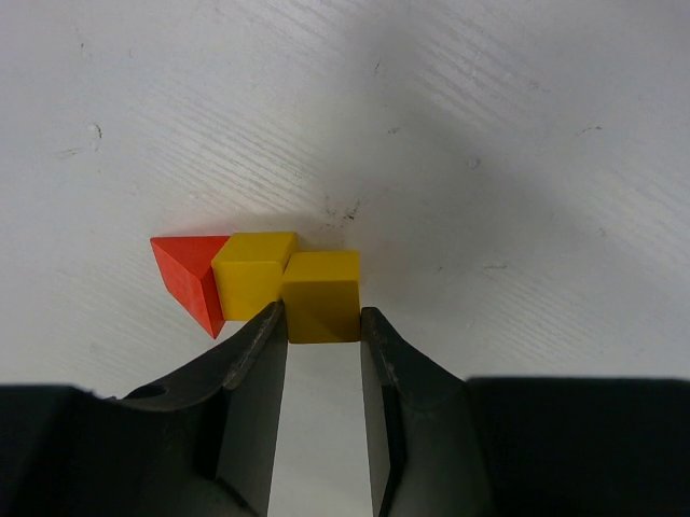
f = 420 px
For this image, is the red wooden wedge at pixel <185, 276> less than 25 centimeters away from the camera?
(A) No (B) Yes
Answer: B
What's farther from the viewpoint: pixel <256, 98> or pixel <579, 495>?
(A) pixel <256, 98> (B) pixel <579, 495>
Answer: A
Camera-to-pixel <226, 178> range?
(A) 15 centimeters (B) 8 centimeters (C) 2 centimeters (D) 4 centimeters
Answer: A
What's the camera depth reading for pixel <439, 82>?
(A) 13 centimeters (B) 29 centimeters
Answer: A
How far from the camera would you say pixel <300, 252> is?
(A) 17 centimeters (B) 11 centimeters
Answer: A
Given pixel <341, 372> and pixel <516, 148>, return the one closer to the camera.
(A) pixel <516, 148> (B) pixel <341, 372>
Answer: A
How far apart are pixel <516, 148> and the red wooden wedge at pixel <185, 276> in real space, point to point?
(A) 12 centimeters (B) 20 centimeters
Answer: A
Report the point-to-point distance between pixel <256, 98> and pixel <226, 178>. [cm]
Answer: 3 centimeters
